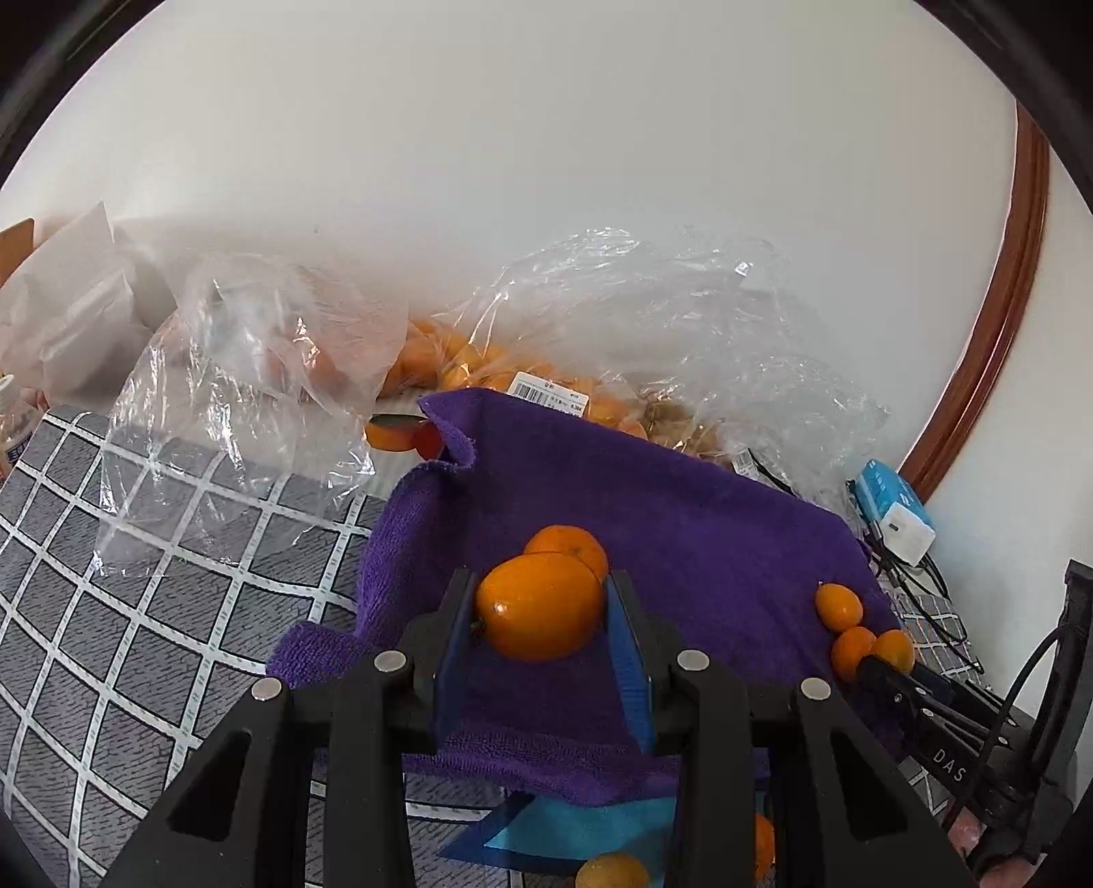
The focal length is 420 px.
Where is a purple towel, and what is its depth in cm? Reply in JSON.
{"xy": [684, 520], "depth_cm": 27.7}
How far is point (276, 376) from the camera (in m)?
0.197
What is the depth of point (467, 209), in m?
0.306
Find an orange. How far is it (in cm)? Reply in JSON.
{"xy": [540, 605], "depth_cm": 10.2}
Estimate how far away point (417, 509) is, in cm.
16.7
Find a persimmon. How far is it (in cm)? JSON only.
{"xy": [404, 434], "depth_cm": 26.3}
